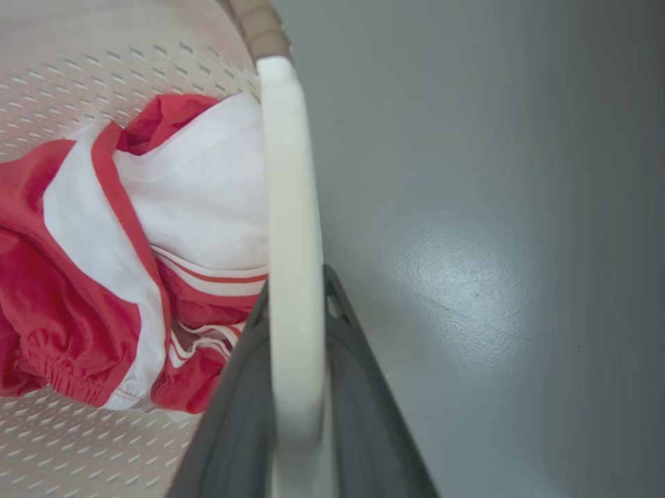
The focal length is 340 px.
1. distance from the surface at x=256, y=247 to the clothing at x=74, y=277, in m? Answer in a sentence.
The estimated distance from the clothing at x=74, y=277 to the surface at x=256, y=247 is 0.10m.
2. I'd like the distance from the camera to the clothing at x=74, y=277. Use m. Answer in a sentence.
The distance from the camera to the clothing at x=74, y=277 is 0.16m.
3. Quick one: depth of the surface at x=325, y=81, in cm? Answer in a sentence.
The distance from the camera to the surface at x=325, y=81 is 21cm.
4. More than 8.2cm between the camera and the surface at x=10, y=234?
yes
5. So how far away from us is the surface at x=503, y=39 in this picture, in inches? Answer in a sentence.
From the viewpoint of this photo, the surface at x=503, y=39 is 8in away.
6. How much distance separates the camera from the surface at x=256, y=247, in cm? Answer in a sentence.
The surface at x=256, y=247 is at a depth of 16cm.
